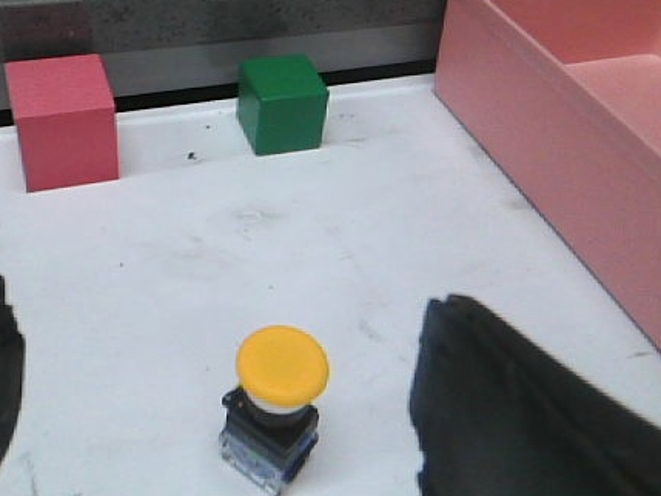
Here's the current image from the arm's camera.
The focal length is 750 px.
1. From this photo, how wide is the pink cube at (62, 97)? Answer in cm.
Looks like 5.6 centimetres.
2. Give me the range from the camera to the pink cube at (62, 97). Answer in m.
It's about 0.454 metres away.
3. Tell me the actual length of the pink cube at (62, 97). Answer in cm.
I'd put the pink cube at (62, 97) at 8.1 centimetres.
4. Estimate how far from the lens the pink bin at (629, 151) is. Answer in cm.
About 40.0 centimetres from the camera.
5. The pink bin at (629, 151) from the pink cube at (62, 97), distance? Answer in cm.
It comes to 31.7 centimetres.
